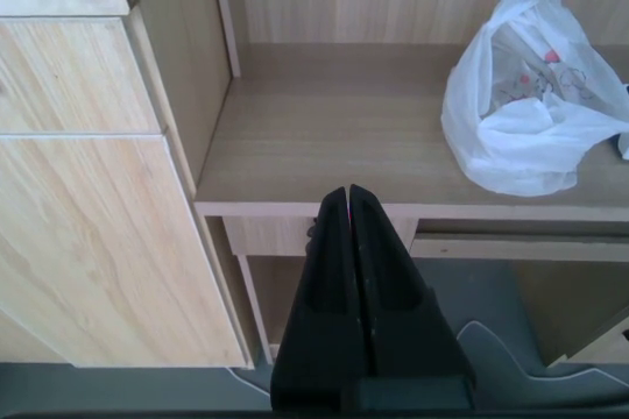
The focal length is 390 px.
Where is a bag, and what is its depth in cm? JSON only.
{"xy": [531, 99], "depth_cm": 46.9}
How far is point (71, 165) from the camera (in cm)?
44.0
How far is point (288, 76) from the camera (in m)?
0.688
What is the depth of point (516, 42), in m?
0.619
